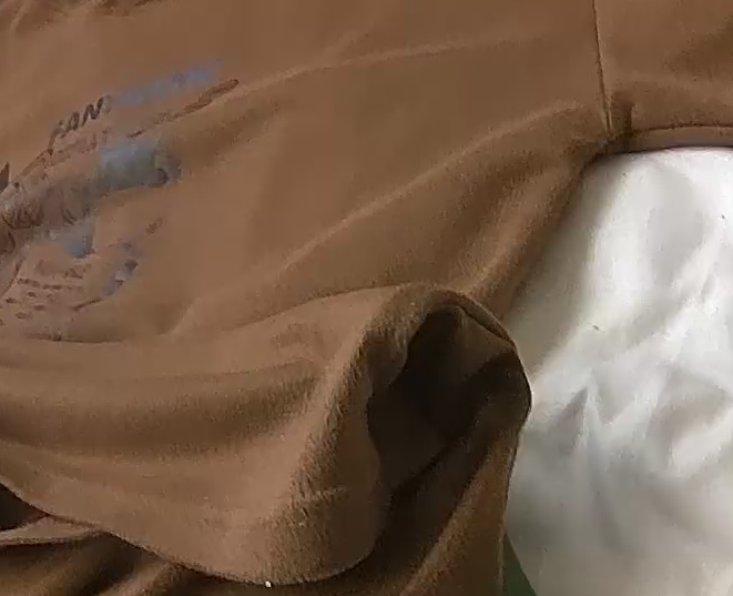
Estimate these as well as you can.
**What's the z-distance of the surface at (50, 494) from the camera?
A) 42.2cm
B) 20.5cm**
B

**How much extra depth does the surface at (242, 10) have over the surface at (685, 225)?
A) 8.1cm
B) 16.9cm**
B

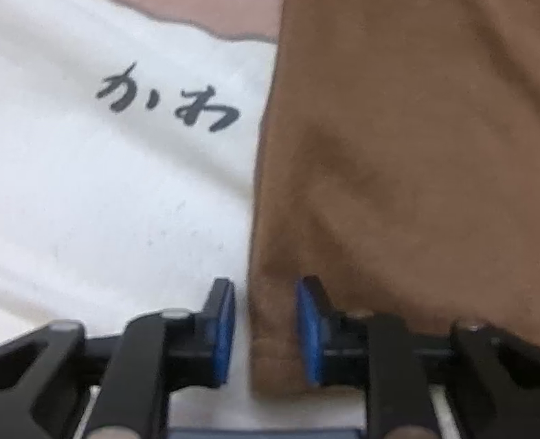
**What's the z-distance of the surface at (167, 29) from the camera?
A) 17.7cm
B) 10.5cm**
A

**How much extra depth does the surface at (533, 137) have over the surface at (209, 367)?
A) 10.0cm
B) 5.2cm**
A

